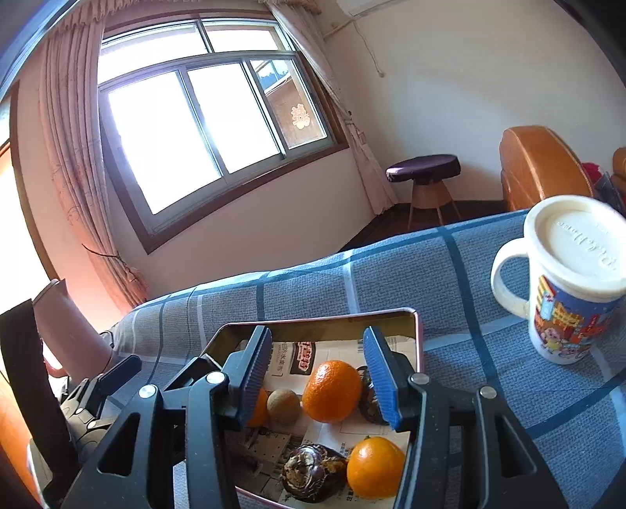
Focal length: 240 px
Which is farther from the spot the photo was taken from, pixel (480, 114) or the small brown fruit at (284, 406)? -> pixel (480, 114)
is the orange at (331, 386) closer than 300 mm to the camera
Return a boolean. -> True
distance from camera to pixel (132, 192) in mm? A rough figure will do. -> 894
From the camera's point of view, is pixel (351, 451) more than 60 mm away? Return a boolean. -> True
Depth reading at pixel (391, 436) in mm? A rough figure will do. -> 129
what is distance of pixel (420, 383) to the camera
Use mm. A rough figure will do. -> 75
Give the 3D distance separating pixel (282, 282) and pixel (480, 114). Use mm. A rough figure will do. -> 2211
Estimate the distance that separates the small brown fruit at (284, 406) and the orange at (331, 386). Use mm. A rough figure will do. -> 49
